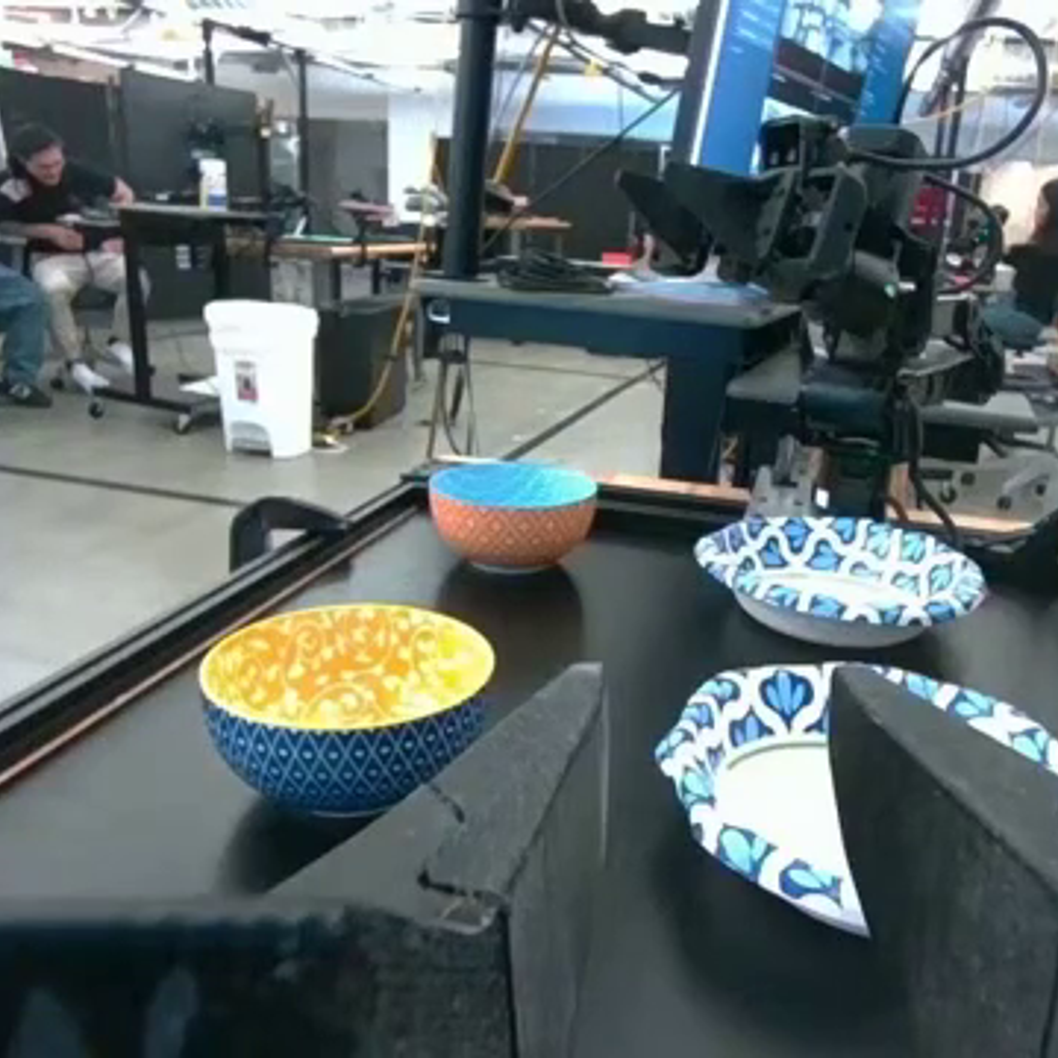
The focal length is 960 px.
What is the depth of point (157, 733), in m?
0.447
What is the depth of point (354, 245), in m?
4.867
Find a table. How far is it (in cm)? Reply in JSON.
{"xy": [39, 689], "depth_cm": 44.8}
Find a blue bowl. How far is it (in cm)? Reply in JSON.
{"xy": [515, 512], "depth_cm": 62.8}
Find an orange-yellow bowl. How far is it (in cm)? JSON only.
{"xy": [348, 700], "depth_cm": 44.8}
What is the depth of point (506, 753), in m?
0.080
